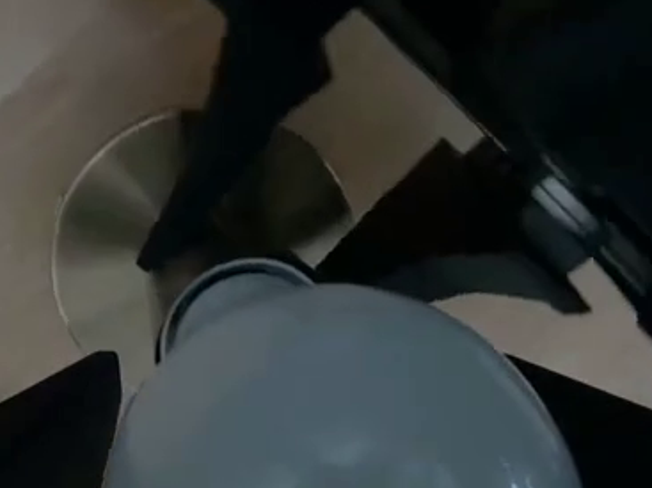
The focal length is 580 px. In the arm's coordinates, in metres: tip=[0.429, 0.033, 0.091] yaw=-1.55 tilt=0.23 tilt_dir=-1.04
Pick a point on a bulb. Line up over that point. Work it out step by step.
Bulb: pixel (345, 440)
Going straight down, the gripper lands at: (298, 373)
Error right in the picture: about -0.009 m, ignoring height (the point only appears right of the landing spot because of the viewpoint)
Error up in the picture: about 0.013 m, ignoring height (the point only appears below the landing spot because of the viewpoint)
Picture right, in the arm's axes = (cos(yaw), sin(yaw)) = (cos(-1.55), sin(-1.55)) = (0.021, -1.000)
Picture up, in the arm's axes = (-sin(yaw), cos(yaw)) = (1.000, 0.021)
Move = error right * picture right + error up * picture up = -0.009 * (0.021, -1.000) + 0.013 * (1.000, 0.021) = (0.013, 0.009) m
Goal = tip + move = (0.429, 0.033) + (0.013, 0.009) = (0.442, 0.042) m
Distance to move = sqrt(0.013^2 + 0.009^2) = 0.016 m
Lined up before moving (within 0.02 m)? 0.016 < 0.02, so yes
